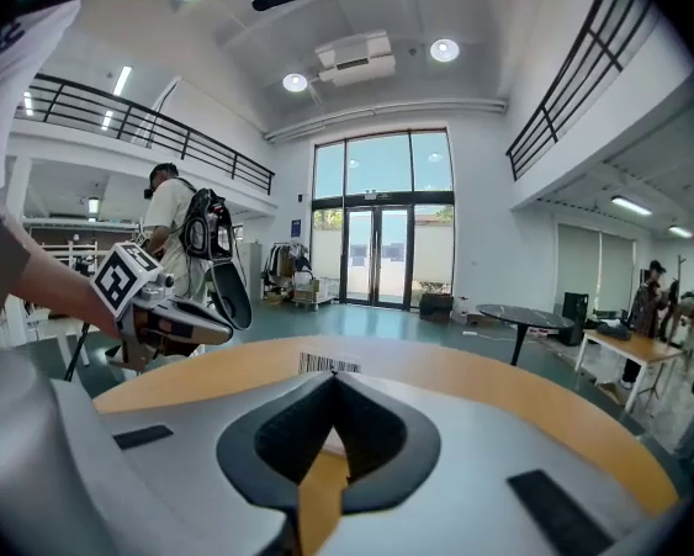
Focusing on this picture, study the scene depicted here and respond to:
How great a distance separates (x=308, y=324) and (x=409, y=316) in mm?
1938

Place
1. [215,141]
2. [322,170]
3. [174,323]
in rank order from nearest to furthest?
[174,323] → [215,141] → [322,170]

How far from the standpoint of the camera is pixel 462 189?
3162 mm

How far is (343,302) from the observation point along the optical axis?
4335 millimetres

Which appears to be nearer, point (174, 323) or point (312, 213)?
point (174, 323)

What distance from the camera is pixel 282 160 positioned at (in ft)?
14.45

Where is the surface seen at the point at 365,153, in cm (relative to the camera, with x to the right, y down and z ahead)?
(46.2, -294.5, 396.3)

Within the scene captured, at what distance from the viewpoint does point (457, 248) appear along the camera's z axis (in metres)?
3.28

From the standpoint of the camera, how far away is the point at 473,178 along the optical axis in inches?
120.10

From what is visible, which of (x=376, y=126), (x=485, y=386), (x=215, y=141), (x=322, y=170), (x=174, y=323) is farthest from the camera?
(x=322, y=170)

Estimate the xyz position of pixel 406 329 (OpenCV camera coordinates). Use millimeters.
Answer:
(924, 801, 2789)

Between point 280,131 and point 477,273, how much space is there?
556.0 cm

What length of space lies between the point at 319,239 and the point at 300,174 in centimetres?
177.3

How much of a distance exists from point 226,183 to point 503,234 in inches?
213.03

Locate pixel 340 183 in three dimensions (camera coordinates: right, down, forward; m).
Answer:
(-0.131, -2.268, 4.189)

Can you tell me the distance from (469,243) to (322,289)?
9.993 feet

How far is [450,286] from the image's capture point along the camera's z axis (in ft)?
11.69

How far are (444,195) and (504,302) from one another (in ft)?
7.92

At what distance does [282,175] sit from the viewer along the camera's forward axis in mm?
4422

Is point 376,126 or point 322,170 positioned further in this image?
point 322,170

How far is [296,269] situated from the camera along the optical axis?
12.955 ft

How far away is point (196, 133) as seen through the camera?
2346mm
